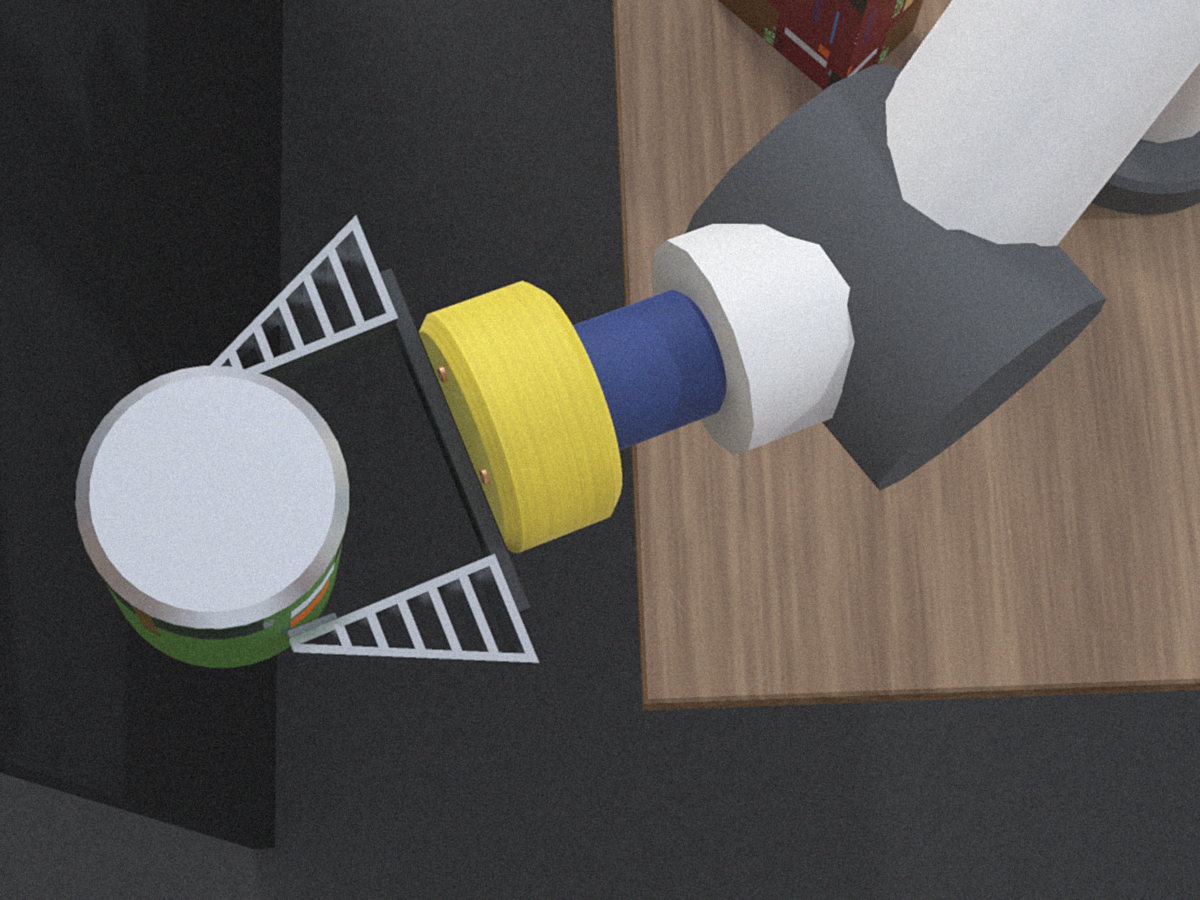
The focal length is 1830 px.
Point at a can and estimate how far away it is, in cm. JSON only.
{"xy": [214, 513], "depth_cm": 50.0}
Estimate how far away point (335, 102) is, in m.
1.902
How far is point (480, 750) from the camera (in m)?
1.725
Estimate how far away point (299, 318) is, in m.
1.839
